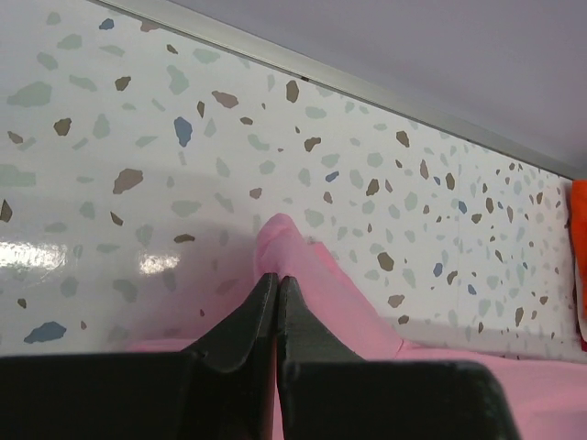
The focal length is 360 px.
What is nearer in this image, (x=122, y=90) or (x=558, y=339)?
(x=122, y=90)

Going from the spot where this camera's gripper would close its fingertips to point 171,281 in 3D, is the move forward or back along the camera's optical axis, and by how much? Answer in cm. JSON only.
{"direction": "forward", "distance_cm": 9.5}

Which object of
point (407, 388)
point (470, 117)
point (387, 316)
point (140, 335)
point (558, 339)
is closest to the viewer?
point (407, 388)

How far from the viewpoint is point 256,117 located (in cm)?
28.7

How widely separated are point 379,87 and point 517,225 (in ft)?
0.828

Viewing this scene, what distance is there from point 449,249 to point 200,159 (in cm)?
27.1

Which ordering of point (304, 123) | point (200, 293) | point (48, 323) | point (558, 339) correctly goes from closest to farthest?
point (48, 323) < point (200, 293) < point (304, 123) < point (558, 339)

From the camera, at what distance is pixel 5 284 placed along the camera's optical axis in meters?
0.201

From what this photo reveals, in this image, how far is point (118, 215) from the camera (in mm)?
232

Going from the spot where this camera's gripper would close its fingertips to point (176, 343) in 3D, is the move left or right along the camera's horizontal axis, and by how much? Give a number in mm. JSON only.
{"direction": "left", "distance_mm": 75}

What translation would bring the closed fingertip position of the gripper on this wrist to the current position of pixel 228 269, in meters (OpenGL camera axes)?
(-0.044, -0.010, -0.115)

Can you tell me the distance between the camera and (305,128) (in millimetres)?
308

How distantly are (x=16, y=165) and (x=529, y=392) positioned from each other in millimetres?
505

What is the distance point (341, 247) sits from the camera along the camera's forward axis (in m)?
0.312

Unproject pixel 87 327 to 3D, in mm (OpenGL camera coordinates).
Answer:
(-130, -64, -217)

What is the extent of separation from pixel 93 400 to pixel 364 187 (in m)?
0.315

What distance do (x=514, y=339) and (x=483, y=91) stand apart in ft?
0.933

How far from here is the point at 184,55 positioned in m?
0.264

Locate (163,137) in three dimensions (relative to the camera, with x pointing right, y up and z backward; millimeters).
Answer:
(-96, 60, -251)

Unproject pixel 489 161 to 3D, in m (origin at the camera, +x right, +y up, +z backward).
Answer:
(0.229, 0.074, -0.428)

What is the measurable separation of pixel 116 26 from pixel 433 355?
0.385 metres

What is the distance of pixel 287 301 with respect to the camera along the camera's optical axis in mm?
108

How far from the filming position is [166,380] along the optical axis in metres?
0.031

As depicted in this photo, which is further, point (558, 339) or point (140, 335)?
point (558, 339)

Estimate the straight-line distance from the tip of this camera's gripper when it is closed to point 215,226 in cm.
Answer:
12.7

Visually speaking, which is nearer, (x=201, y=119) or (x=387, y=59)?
(x=201, y=119)

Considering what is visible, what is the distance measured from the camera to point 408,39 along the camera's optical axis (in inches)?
11.46
